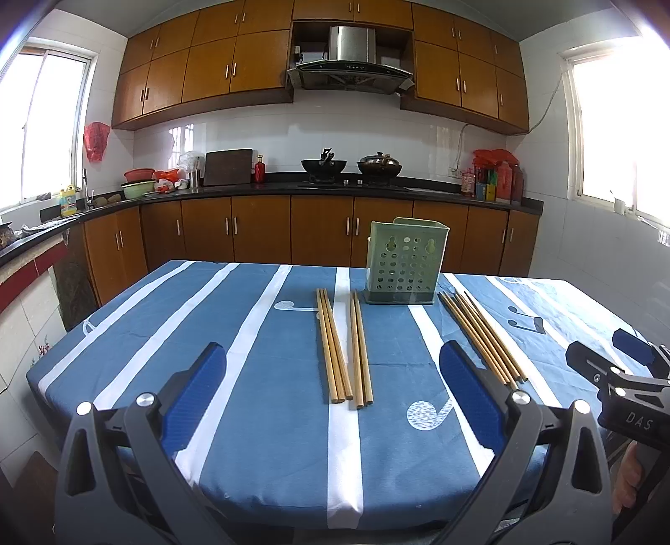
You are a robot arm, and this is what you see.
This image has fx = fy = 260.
### Is point (313, 224) more in the foreground than point (245, 162)?
yes

### Determine the additional camera distance of point (132, 145) over point (554, 276). In m, please.
Subtracting the depth of point (554, 276) from that of point (132, 145) gives 0.28m.

### Is distance camera to point (443, 164) smaller than 4.4m?
yes

### Range to point (339, 223)? In m, please.
In camera coordinates, point (339, 223) has a depth of 1.56m.

